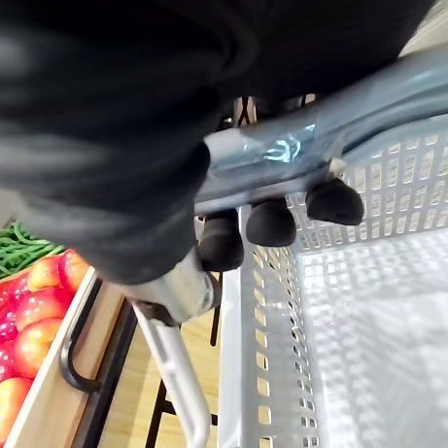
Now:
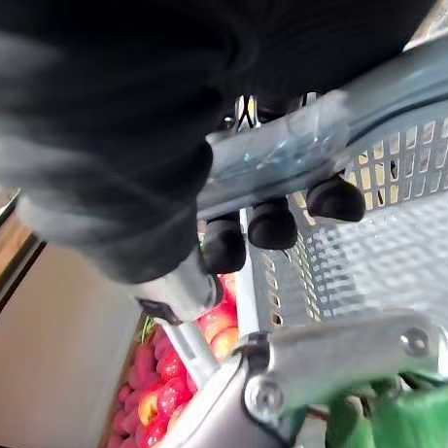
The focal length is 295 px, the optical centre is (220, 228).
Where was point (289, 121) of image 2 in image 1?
moved
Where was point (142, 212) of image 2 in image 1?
on the gripper
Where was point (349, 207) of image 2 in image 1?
on the gripper
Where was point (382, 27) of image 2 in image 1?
on the gripper
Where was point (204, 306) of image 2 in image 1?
on the gripper
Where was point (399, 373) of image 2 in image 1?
out of view
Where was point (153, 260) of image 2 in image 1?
on the gripper
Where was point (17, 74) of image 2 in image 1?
on the gripper
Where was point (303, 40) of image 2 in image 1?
on the gripper
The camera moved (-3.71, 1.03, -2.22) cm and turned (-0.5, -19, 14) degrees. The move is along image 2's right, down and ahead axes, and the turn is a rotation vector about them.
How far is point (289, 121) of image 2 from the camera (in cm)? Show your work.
Same point in image 1: it moved, so can't triangulate
Depth ≈ 9.1 cm
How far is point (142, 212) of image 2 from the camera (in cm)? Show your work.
Same point in image 1: it moves with the camera, so can't triangulate
Depth ≈ 5.9 cm
